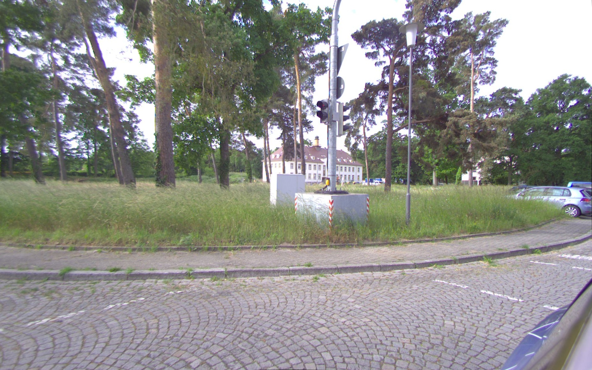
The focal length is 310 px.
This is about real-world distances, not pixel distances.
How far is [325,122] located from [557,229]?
841cm

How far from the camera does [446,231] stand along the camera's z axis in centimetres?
807

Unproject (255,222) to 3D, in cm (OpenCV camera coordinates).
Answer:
(-88, 95, 736)

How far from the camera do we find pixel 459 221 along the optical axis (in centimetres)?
873

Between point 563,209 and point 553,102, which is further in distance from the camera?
point 553,102

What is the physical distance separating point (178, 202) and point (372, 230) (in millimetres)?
4797

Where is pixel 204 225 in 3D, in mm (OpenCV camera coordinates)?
(-2003, 981, 7013)

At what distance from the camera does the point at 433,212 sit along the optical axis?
30.3 ft

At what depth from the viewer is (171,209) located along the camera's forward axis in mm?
6812

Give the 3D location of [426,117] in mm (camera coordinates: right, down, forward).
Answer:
(9082, -4152, 20690)

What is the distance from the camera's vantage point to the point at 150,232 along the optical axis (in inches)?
264

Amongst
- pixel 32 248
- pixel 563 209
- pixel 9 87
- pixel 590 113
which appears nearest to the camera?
pixel 32 248

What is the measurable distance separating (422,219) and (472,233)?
132 cm

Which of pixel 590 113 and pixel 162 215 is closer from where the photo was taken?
pixel 162 215

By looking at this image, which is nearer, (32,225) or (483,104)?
(32,225)

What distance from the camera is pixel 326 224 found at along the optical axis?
702cm

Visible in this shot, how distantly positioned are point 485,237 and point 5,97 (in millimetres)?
17568

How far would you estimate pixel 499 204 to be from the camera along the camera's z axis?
34.0 feet

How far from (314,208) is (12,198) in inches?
280

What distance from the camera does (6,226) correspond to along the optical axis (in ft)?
22.8

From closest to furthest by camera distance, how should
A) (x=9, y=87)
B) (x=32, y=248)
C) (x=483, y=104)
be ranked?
(x=32, y=248), (x=9, y=87), (x=483, y=104)

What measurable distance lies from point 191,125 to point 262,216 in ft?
37.0

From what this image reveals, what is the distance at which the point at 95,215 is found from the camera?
7086mm
